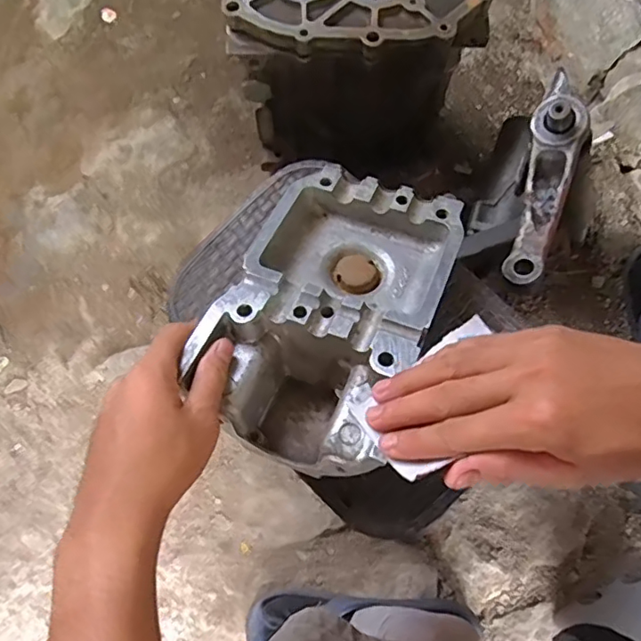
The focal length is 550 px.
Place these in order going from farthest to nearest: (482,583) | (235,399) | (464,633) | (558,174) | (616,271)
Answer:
(616,271) > (482,583) > (464,633) > (558,174) > (235,399)

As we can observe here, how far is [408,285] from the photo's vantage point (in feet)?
1.317

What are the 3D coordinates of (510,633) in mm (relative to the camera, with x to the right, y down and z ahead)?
(207, 342, 606)

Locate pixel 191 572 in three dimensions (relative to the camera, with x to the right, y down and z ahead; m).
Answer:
(-0.154, 0.303, 0.666)

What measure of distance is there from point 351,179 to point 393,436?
0.226 meters

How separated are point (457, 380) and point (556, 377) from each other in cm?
4.7

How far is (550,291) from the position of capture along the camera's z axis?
0.711 meters

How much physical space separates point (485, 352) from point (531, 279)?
17.8 cm

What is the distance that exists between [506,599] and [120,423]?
0.513 m

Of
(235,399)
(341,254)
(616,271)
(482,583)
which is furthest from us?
(616,271)

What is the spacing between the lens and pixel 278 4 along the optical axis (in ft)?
1.819

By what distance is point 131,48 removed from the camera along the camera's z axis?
844mm

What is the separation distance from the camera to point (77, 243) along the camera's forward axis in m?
0.772

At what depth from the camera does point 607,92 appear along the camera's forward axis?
759 millimetres

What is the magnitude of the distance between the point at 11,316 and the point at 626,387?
0.756m

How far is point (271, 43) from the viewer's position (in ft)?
1.821

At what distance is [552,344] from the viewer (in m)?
0.274

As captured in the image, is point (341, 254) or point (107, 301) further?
point (107, 301)

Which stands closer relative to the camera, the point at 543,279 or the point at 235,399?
the point at 235,399

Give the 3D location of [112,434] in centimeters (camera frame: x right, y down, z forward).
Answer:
(-11.0, 6.1, 29.4)

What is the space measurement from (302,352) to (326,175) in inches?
5.62

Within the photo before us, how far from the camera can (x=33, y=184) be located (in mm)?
799

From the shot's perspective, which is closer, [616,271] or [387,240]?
[387,240]
